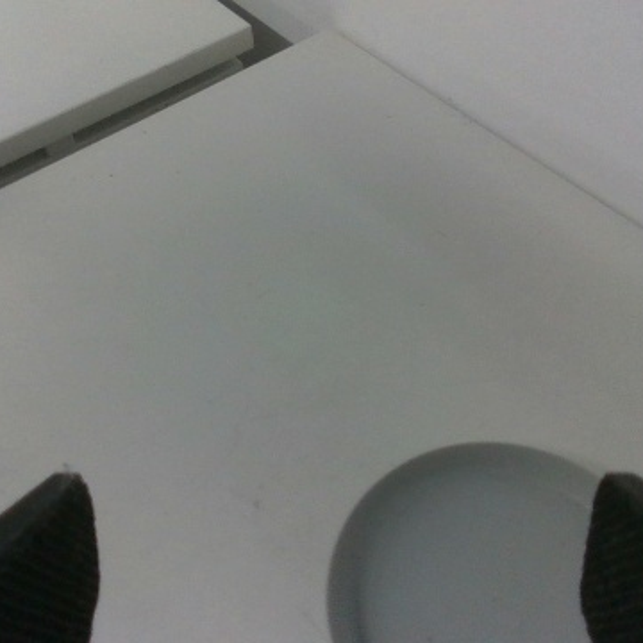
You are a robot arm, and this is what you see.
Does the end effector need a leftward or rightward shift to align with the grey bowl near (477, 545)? right
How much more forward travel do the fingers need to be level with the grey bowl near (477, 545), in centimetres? 29.2
